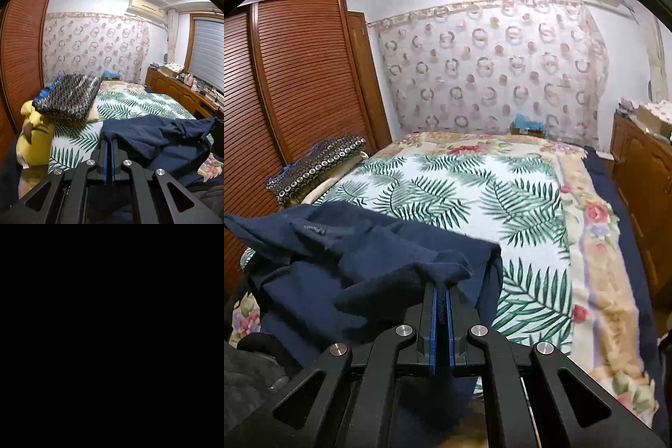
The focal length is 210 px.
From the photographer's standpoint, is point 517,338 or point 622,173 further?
point 622,173

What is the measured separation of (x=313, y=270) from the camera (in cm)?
16.2

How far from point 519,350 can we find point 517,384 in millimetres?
21

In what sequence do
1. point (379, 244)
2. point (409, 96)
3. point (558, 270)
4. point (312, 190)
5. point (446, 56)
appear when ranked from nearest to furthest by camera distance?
point (379, 244), point (558, 270), point (312, 190), point (446, 56), point (409, 96)

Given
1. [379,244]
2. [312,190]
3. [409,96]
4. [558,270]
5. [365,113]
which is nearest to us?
[379,244]

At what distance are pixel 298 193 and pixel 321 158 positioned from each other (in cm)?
12.5

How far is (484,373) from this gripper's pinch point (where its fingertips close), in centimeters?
7.1

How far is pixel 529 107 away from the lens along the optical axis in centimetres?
174.3

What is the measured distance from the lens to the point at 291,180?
43.8cm

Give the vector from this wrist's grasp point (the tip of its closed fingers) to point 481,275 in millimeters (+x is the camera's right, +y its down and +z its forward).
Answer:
(26, -4, 32)

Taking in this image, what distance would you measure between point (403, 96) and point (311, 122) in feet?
4.709

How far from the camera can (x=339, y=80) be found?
1009 mm

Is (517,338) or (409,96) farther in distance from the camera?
(409,96)

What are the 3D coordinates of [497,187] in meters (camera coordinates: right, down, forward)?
(0.090, -0.066, 0.380)

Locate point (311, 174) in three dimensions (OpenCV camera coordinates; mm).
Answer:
(-343, -130, 459)

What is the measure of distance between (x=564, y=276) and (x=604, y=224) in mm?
616

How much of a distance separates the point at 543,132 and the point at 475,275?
1934mm

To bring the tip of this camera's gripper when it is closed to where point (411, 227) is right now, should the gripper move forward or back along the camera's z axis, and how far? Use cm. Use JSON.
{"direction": "forward", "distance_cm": 6.6}

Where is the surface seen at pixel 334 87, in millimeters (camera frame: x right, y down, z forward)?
(-685, -843, 992)

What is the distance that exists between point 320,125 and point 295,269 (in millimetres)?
1181

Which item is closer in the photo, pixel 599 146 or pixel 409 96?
pixel 599 146

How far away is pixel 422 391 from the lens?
0.098 metres

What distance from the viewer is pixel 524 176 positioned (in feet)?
1.325

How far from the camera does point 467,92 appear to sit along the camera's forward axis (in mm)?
1847

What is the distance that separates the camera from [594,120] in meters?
1.524

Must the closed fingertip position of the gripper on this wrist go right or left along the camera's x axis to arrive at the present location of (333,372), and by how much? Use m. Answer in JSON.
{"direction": "left", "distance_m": 0.034}

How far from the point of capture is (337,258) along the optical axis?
0.532 feet
